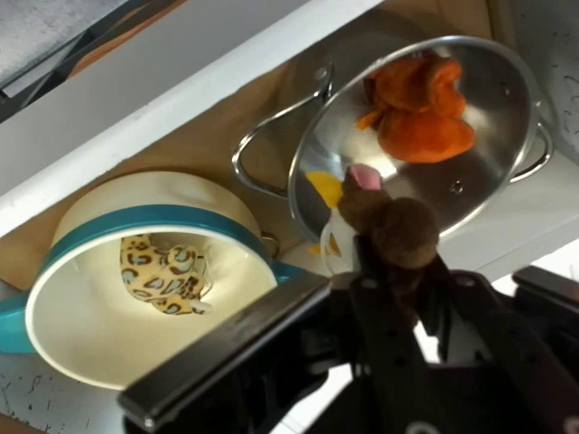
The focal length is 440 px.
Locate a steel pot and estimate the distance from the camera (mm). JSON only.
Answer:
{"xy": [487, 175], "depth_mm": 235}

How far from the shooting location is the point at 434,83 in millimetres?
191

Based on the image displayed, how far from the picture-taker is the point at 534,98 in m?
0.197

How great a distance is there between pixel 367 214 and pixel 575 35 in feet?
0.385

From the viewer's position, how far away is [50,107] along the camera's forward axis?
216 mm

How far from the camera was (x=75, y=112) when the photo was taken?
189 mm

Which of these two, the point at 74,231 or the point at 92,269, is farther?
the point at 92,269

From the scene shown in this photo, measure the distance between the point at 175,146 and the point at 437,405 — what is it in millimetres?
197

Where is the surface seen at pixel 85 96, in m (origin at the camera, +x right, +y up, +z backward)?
(-0.087, 0.052, -0.200)

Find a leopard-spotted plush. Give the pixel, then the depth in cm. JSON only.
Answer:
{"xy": [161, 277], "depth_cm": 25.0}

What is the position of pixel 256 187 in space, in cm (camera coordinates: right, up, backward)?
(-1.9, 1.7, -25.9)

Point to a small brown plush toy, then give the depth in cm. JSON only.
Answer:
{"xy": [406, 232], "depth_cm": 13.9}

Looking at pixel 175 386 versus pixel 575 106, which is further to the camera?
pixel 575 106

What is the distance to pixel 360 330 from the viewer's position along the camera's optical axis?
102mm

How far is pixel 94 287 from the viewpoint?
271mm

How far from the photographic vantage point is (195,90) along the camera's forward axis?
0.157 m

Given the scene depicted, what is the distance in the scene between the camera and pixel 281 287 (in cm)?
12.6

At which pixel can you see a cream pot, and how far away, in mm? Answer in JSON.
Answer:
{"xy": [91, 343], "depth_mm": 259}

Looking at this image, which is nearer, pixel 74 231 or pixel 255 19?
pixel 255 19

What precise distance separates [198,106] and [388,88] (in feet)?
0.311

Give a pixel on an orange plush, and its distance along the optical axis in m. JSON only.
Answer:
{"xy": [424, 136], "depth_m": 0.211}

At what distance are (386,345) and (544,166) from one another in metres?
0.207
